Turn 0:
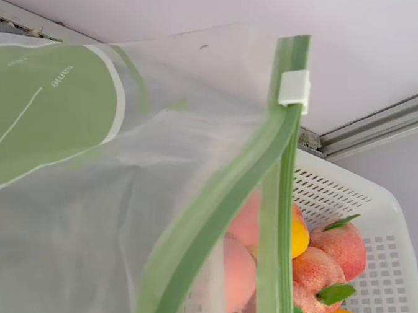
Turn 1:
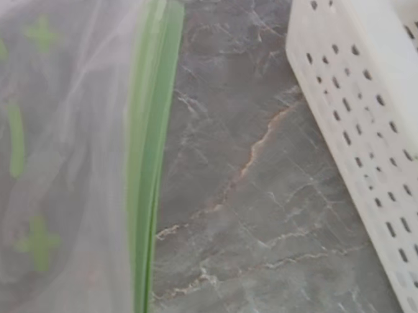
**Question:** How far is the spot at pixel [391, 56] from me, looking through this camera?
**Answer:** 14.1 centimeters.

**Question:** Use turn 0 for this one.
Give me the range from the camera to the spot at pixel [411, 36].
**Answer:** 55.3 centimeters.

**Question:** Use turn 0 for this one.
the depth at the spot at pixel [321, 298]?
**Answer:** 49.3 centimeters.

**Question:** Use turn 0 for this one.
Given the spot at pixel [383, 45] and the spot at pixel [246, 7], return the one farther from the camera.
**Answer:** The spot at pixel [383, 45].

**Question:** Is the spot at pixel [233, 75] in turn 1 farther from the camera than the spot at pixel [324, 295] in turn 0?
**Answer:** No.

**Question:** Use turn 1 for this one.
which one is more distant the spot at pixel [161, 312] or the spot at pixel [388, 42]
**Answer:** The spot at pixel [161, 312].

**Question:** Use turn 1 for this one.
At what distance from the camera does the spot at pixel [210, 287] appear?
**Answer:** 20.8 centimeters.

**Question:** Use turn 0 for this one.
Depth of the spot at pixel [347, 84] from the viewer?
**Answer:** 63.4 centimeters.

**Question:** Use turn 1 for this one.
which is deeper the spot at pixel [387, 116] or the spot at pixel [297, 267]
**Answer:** The spot at pixel [297, 267].

